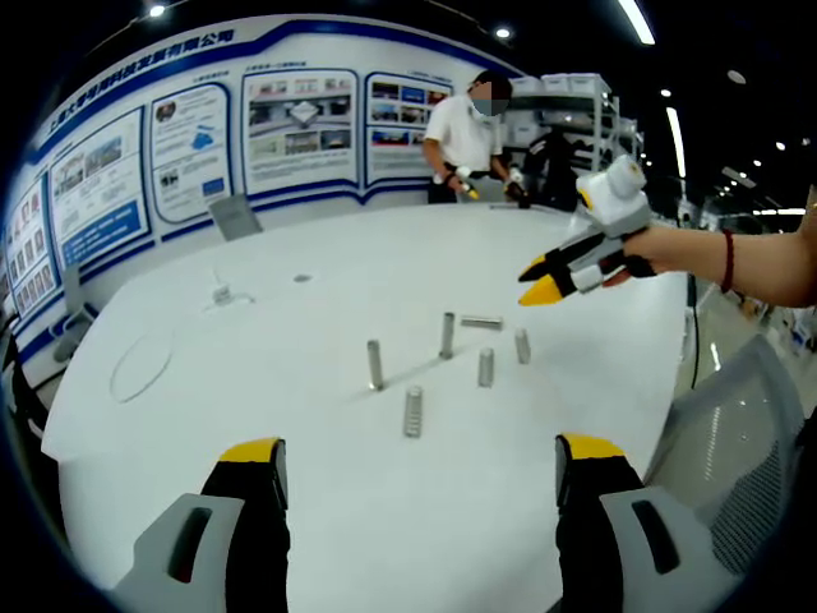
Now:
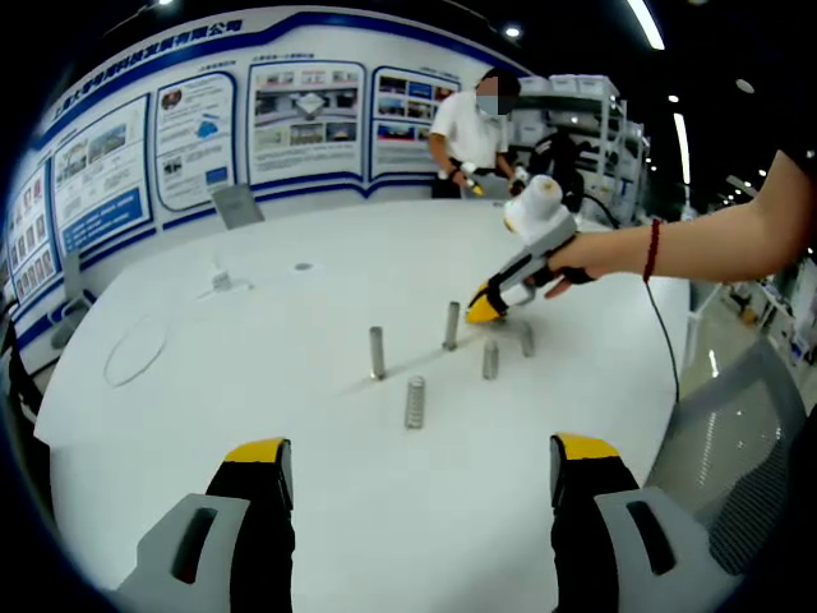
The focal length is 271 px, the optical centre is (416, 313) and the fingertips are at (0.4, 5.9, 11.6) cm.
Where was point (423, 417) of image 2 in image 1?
[421, 426]
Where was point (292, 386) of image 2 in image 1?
[294, 397]
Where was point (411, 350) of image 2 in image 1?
[408, 360]
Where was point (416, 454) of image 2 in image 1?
[416, 461]
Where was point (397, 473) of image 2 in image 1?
[397, 479]
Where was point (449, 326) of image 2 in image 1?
[445, 336]
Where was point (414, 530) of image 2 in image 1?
[414, 533]
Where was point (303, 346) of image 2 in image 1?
[303, 359]
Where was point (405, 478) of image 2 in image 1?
[405, 484]
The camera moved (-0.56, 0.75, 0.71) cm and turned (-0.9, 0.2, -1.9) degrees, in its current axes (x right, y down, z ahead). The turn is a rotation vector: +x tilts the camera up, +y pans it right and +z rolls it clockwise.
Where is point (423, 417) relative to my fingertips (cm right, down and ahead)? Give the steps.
In image 1: (421, 426)
Lens distortion: small
Corrected for the turn = (421, 426) rotated by (0.9, -0.2, 1.9) degrees = (416, 421)
Shift in x = 416 - 423 = -7 px, too small to triangulate
Depth by eye ~ 22.7 cm
Right of the camera ~ 0.6 cm
Down from the camera ~ 9.2 cm
From the fingertips = (right, down, depth) - fingertips = (0.6, 9.2, 22.7) - (0.4, 5.9, 11.6) = (0.2, 3.3, 11.1) cm
Between the fingers? no
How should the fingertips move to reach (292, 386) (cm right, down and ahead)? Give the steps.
In image 1: (294, 397)
Lens distortion: too large to triangulate
Depth by eye ~ 24.8 cm
Right of the camera ~ -12.5 cm
Down from the camera ~ 7.4 cm
From the fingertips = (right, down, depth) - fingertips = (-12.5, 7.4, 24.8) - (0.4, 5.9, 11.6) = (-12.9, 1.5, 13.2) cm
Between the fingers? no
